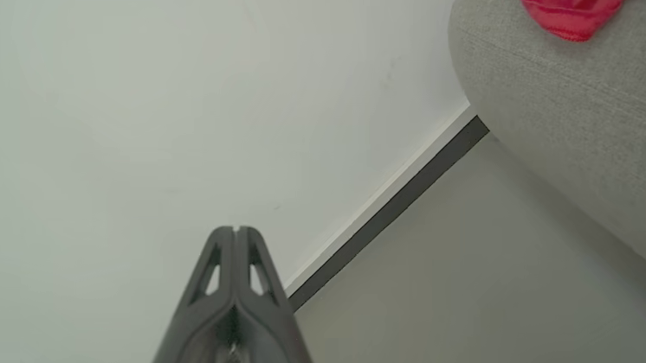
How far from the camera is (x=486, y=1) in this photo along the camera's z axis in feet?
1.195

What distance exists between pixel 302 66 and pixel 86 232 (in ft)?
1.554

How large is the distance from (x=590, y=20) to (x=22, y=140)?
0.694m

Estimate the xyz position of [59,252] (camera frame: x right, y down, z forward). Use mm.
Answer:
(-489, 131, 708)

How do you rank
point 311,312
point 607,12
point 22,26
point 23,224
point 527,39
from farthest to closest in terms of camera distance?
point 311,312 → point 23,224 → point 22,26 → point 527,39 → point 607,12

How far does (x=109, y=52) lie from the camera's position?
0.565 m

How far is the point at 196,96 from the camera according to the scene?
62.6 cm

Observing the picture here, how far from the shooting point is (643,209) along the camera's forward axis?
0.856 ft

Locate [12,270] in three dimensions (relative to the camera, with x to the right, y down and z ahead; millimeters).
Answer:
(-589, 167, 703)

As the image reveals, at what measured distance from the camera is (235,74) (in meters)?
0.624

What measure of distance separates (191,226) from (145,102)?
0.241 metres

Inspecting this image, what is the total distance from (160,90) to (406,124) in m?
0.392

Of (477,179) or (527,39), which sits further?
(477,179)

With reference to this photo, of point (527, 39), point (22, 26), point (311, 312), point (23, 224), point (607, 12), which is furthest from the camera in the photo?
point (311, 312)

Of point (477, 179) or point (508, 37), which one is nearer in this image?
point (508, 37)

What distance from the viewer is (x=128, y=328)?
0.837m

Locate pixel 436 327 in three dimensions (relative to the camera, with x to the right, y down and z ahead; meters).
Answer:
(0.163, 0.215, 0.645)

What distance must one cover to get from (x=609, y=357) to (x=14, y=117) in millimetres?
816

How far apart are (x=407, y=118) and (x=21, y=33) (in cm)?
58.4

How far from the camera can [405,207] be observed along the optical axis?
813 mm

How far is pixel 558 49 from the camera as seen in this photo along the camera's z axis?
0.950 feet

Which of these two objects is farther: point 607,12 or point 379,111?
point 379,111

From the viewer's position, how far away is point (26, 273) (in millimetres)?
714
